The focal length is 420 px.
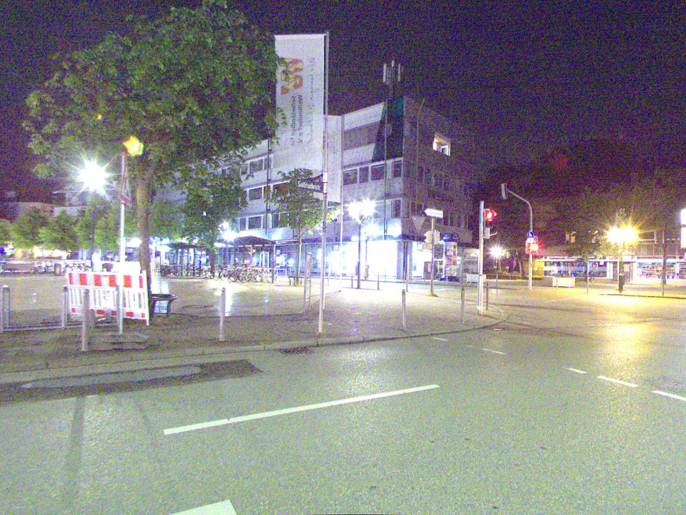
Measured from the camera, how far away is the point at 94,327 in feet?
26.8

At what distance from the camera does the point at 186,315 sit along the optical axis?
9946 mm

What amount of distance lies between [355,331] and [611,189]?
4242 cm

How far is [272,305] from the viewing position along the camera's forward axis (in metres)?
12.7

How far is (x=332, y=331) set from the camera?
8.41m

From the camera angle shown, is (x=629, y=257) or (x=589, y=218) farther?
(x=629, y=257)

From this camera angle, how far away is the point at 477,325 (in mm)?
10146

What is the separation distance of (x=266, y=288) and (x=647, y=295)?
1954 centimetres

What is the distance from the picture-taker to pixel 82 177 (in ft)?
30.6

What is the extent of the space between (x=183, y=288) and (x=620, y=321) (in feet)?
52.4

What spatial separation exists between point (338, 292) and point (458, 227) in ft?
102

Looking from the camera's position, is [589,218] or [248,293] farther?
[589,218]

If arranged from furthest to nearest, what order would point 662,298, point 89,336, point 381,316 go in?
point 662,298, point 381,316, point 89,336

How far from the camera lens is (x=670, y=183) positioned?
37792 mm

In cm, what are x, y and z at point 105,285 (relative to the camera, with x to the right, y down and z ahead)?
(-499, 57, 909)

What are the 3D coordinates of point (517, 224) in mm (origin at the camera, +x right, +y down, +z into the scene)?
(20149, -3663, 48066)

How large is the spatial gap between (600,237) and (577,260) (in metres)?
24.7

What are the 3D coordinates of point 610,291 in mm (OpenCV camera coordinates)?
(15316, 1883, 23557)

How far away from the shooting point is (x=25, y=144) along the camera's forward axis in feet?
24.5

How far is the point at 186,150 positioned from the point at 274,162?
356 centimetres

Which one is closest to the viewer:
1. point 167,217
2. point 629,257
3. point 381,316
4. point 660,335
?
point 660,335

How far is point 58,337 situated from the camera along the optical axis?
23.9 ft

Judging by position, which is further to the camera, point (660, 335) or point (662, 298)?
point (662, 298)
